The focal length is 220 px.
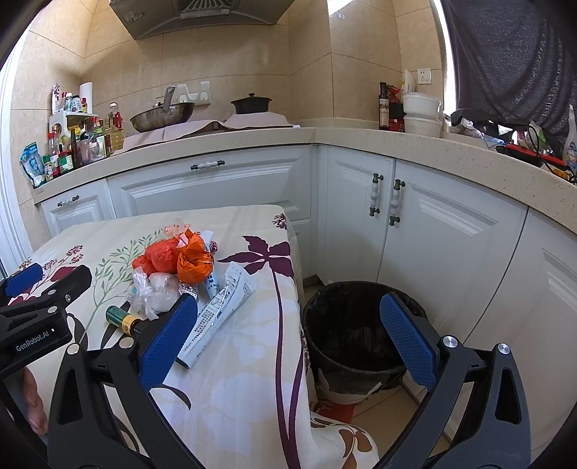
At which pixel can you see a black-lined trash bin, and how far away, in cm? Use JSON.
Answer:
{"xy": [353, 332], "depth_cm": 53.4}

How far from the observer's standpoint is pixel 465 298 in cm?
34.7

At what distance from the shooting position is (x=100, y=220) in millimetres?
613

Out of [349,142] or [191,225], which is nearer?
[191,225]

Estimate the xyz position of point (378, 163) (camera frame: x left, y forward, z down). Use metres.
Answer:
(-0.240, 0.545, -0.185)

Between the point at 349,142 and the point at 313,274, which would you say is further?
the point at 313,274

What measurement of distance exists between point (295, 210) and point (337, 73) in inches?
25.77

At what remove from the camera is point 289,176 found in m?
0.847

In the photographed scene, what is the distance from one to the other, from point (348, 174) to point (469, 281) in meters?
0.493

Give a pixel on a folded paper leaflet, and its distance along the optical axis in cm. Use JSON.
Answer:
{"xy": [220, 310], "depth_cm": 19.6}

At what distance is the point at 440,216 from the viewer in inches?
15.64

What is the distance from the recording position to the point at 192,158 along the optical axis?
68.1cm

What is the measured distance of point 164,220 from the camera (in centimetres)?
47.6

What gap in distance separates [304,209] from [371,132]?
1.576 ft

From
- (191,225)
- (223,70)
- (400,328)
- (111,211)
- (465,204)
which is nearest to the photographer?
(400,328)

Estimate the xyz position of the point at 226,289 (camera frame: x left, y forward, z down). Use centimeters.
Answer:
(6.3, 21.1, 5.7)

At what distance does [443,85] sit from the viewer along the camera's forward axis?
676mm

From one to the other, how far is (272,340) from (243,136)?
0.684 meters

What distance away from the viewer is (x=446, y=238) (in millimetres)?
389
